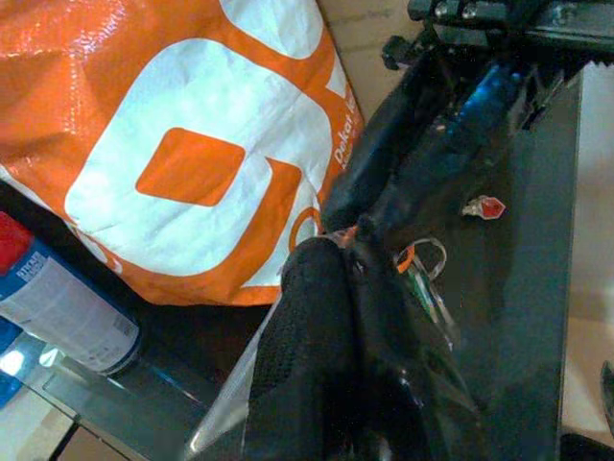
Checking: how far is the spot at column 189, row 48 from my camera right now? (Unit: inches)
about 10.0 inches

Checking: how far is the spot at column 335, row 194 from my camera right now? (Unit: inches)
about 4.8 inches

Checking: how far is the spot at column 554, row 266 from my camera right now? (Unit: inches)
about 11.7 inches

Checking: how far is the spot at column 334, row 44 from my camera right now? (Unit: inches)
about 16.2 inches

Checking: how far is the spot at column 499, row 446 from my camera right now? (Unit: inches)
about 9.5 inches

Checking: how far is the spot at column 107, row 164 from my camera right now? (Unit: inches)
about 9.6 inches

